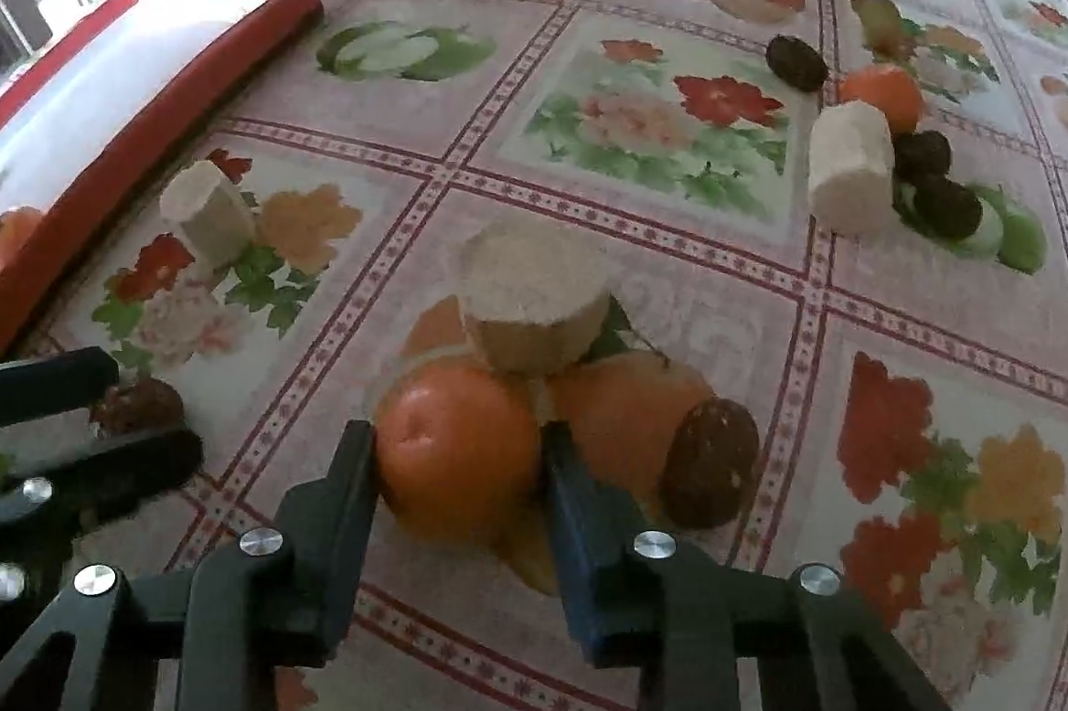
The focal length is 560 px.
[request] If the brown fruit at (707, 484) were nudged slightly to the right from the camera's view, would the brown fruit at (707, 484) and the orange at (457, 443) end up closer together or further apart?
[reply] further apart
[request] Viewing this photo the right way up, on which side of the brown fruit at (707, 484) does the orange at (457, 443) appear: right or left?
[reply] left
